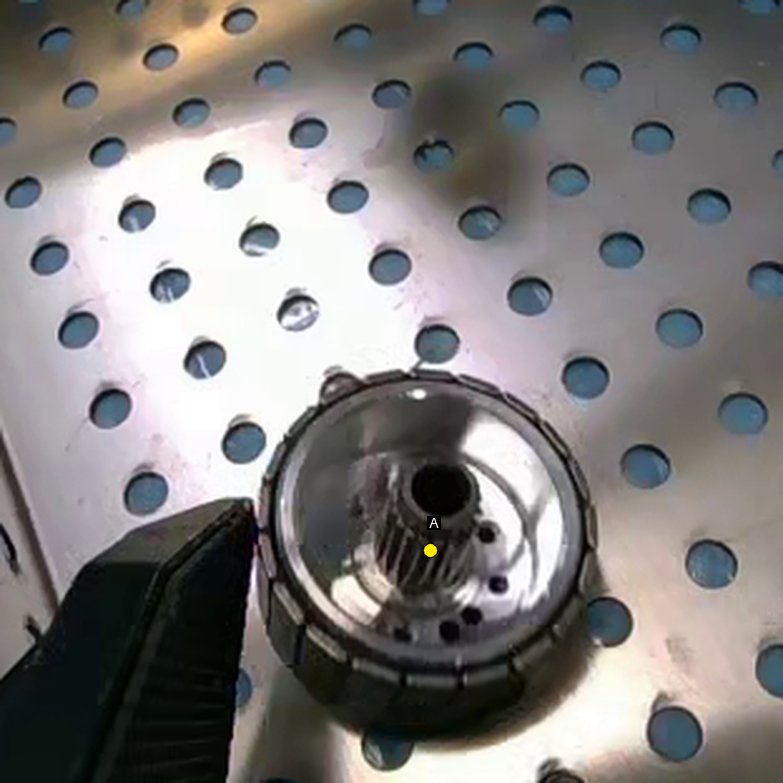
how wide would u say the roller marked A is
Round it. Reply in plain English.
Something like 3 centimetres.

